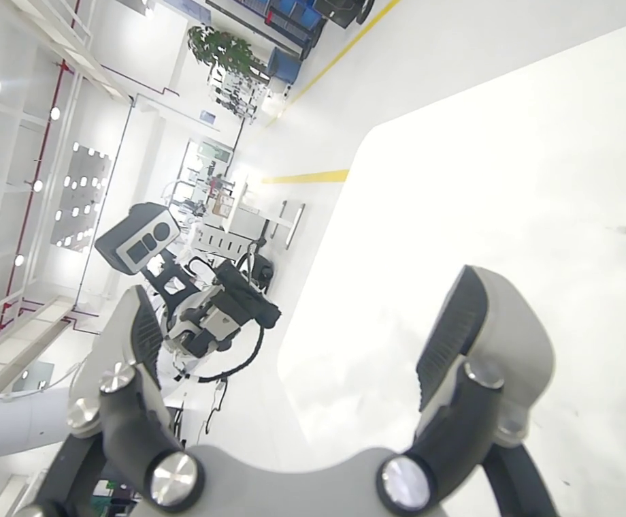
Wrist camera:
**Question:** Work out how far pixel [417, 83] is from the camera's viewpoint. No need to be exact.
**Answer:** Roughly 1.9 metres.

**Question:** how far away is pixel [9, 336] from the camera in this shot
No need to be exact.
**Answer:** 5.3 metres from the camera.

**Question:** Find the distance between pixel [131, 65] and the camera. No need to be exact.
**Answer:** Looks like 5.9 metres.

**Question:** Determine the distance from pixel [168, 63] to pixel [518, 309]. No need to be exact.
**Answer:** Around 7.8 metres, point to point.

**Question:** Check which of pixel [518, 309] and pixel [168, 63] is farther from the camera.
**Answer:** That would be pixel [168, 63].

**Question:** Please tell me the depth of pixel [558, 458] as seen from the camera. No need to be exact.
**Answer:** 0.2 metres or so.

